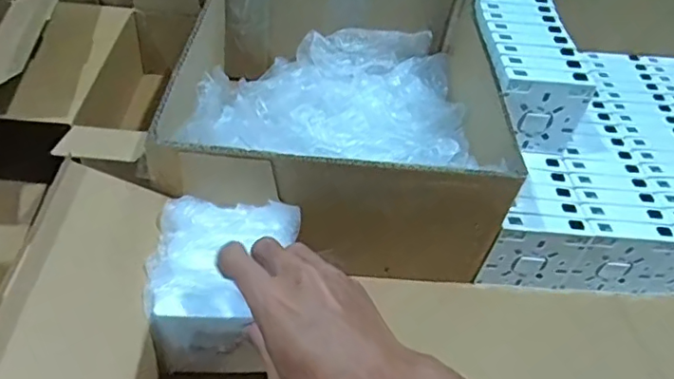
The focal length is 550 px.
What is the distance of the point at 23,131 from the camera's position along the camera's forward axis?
0.54 m

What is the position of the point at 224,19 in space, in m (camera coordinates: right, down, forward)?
(-0.137, -0.206, 0.666)

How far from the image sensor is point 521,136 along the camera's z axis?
0.57 m

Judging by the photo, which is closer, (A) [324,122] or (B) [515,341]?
(A) [324,122]

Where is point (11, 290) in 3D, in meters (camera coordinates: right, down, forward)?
(-0.199, 0.062, 0.338)

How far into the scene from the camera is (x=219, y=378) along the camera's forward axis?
446 millimetres

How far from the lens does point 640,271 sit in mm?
551

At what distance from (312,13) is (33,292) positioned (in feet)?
1.52

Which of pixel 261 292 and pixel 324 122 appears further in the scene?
pixel 324 122

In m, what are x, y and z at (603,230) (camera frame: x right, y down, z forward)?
(0.244, 0.037, 0.512)

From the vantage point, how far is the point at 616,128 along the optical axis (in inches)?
24.68

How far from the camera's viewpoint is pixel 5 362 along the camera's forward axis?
315mm

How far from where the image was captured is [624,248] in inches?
20.56

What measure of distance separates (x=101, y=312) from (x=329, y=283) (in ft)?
0.51

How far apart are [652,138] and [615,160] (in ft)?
0.24

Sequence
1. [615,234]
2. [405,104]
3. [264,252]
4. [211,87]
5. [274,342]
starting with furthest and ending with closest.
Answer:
[405,104]
[211,87]
[615,234]
[264,252]
[274,342]

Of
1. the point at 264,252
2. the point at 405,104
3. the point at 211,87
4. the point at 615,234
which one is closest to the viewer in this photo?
the point at 264,252

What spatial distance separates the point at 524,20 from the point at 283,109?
278 mm

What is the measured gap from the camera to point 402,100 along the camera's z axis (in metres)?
0.66

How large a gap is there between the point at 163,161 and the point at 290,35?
0.33m

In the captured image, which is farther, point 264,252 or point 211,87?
point 211,87

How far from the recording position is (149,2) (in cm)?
64.8

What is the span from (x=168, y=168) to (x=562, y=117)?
14.77 inches
